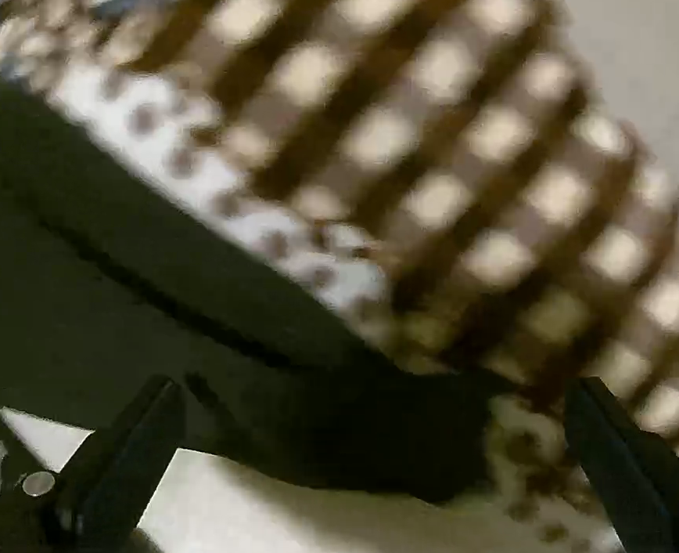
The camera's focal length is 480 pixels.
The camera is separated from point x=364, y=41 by 12.0cm.
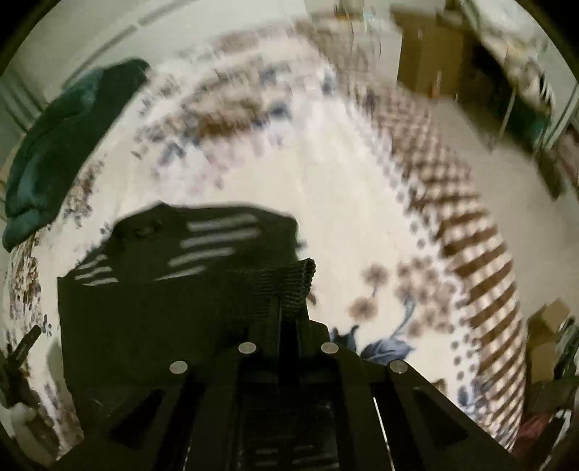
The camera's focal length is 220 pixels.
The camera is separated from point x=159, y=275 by 19.0cm.
